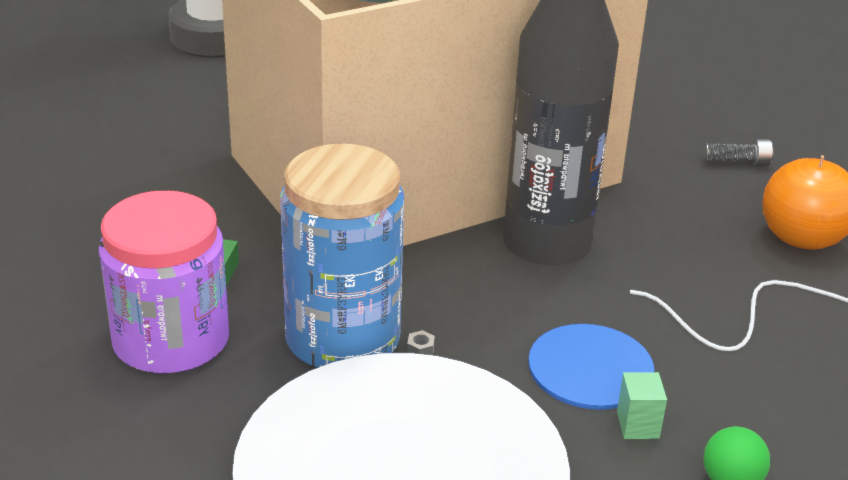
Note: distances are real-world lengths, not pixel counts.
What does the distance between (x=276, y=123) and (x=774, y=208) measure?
1.377 feet

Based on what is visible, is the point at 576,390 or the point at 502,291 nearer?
the point at 576,390

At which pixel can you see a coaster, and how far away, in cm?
[586, 364], 92.7 cm

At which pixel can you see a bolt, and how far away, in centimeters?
[742,152], 116.8 centimeters

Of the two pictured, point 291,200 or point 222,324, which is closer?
point 291,200

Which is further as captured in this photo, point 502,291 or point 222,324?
point 502,291

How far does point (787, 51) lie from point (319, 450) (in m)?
0.799

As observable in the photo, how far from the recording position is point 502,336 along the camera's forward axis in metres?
0.957

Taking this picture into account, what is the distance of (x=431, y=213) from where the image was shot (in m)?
1.048

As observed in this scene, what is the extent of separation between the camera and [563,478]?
803 mm

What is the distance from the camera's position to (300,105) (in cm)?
97.5

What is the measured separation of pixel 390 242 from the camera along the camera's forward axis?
0.865 meters

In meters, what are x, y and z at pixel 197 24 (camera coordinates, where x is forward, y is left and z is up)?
(1.309, 0.237, 0.225)

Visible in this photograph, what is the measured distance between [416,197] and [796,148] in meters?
0.410

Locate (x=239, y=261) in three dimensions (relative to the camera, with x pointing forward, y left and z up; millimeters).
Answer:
(1025, 151, -18)

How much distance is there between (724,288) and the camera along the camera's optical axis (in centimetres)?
101.7

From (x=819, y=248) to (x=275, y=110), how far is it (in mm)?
469

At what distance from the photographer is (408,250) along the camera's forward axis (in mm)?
1046

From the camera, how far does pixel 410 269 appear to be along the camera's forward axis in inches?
40.32
